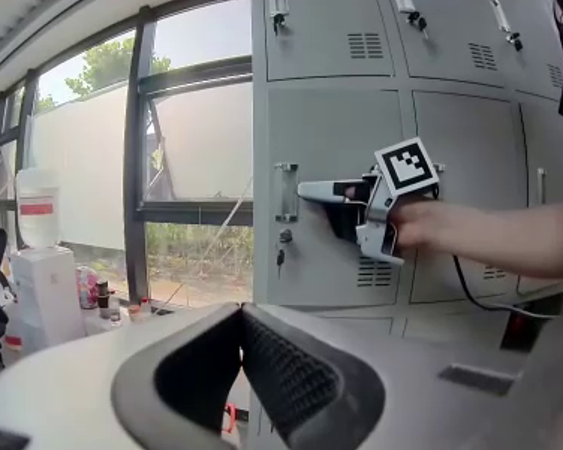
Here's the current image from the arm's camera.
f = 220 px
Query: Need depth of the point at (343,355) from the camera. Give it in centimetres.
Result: Looks like 7.2 cm.
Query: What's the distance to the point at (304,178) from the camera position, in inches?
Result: The depth is 16.9 in.
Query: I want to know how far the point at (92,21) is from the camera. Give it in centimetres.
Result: About 95.1 cm.
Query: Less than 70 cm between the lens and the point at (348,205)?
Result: yep
